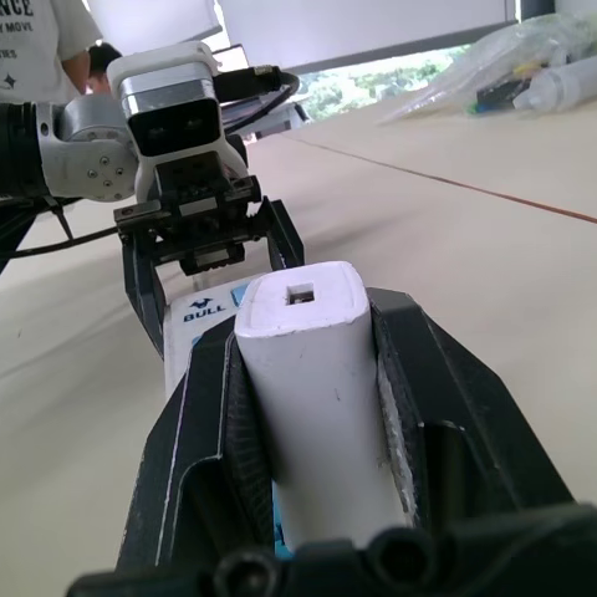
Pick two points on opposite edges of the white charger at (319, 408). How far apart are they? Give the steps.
Real span: about 1.8 cm
Edge pixels: (265, 418), (377, 399)
Span in the image = sqrt((377 - 265)^2 + (418 - 399)^2) = 114 px
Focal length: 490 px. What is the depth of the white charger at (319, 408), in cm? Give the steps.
Distance from the camera = focal length * real span / span in the image = 490 * 1.8 / 114 = 7.7 cm
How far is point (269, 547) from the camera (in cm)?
6.8
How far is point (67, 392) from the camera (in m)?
0.26
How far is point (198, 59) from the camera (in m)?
0.20
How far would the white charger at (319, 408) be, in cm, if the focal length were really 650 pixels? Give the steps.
Distance from the camera = focal length * real span / span in the image = 650 * 1.8 / 114 = 10.3 cm
